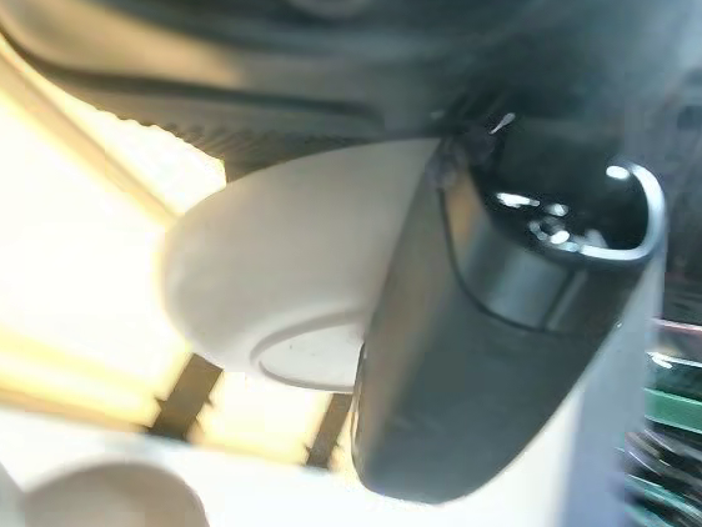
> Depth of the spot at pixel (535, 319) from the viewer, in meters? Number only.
0.049
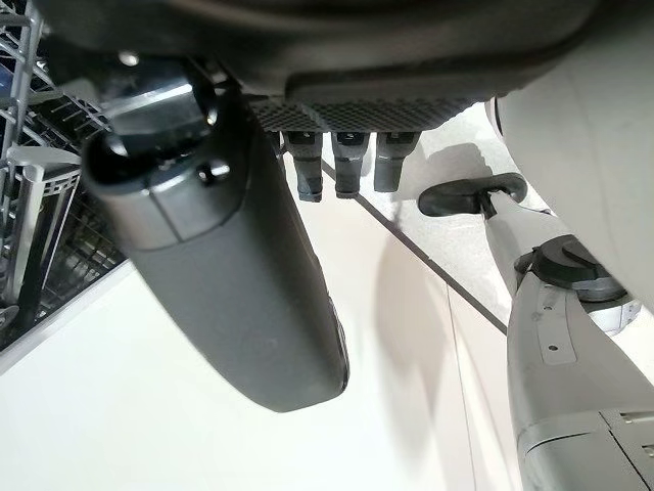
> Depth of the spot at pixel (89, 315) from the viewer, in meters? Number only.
0.246
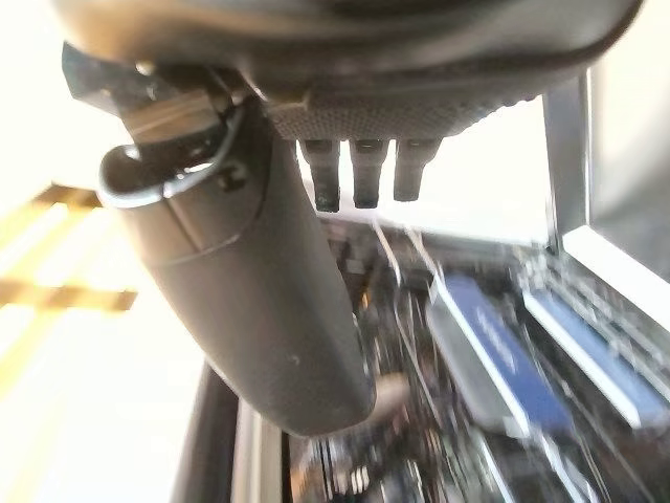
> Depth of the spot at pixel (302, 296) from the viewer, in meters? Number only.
0.071
